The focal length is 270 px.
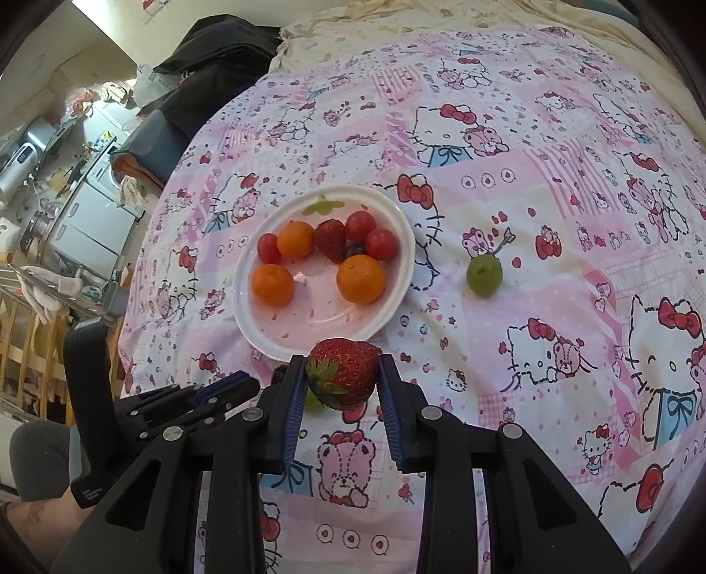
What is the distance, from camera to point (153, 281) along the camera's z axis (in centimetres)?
37.6

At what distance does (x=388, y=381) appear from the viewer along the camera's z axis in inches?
3.73

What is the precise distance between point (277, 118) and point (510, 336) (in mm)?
544

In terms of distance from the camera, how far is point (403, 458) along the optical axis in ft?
0.20

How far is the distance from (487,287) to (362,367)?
0.459 ft

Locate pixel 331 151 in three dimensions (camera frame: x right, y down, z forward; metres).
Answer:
(-0.015, -0.201, 0.348)

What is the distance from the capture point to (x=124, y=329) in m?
0.37

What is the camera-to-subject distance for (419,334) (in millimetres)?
212

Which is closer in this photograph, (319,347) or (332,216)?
(319,347)

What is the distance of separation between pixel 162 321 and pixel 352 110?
45.5 cm

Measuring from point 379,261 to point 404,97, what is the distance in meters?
0.30

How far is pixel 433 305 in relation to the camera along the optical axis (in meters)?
0.21

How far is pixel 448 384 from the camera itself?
0.607 feet

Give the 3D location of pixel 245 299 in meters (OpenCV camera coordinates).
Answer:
(-0.106, 0.006, 0.286)

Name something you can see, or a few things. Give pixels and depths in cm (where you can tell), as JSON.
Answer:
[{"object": "white plate", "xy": [404, 247], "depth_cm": 23.6}, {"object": "strawberry", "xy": [343, 377], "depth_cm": 10.3}, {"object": "bedspread", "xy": [529, 176], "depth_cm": 20.3}, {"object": "cream blanket", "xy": [397, 22]}]

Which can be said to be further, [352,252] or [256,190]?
[256,190]

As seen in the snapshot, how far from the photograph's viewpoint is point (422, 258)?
0.24 meters

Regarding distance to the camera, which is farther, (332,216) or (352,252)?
(332,216)
